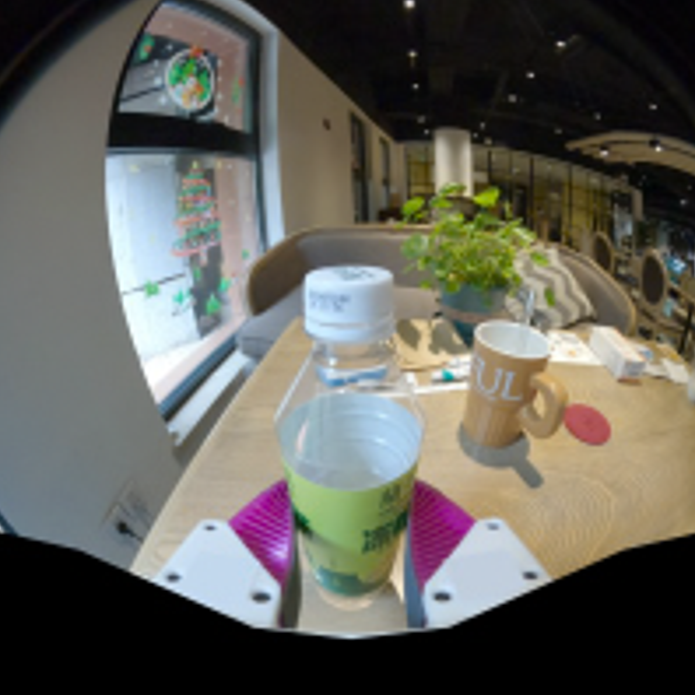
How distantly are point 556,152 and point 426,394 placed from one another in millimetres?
6530

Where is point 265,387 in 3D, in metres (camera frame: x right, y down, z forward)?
(-0.128, 0.062, 0.461)

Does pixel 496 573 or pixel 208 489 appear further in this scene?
pixel 208 489

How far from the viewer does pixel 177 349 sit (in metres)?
1.089

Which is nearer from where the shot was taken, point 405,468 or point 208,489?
point 405,468

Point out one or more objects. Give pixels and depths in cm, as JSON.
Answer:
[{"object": "small pink round coaster", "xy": [587, 422], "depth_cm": 33.0}, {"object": "leafy green potted plant", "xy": [479, 250], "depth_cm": 47.4}, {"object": "brown paper cup", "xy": [503, 387], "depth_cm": 27.8}]

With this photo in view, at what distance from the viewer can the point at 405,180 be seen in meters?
5.533

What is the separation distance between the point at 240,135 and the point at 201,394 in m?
1.331

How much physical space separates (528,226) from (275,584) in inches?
263.46

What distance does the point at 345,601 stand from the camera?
14.0 cm

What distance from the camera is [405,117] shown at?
3.939 meters

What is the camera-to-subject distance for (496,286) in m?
0.498

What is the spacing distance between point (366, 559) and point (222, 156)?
1611 millimetres

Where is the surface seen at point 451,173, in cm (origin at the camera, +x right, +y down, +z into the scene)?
(170.0, -291.5, 430.0)

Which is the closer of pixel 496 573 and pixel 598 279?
pixel 496 573

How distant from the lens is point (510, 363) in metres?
0.263

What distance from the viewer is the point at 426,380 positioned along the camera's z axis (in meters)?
0.453

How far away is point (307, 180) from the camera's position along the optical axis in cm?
199.2
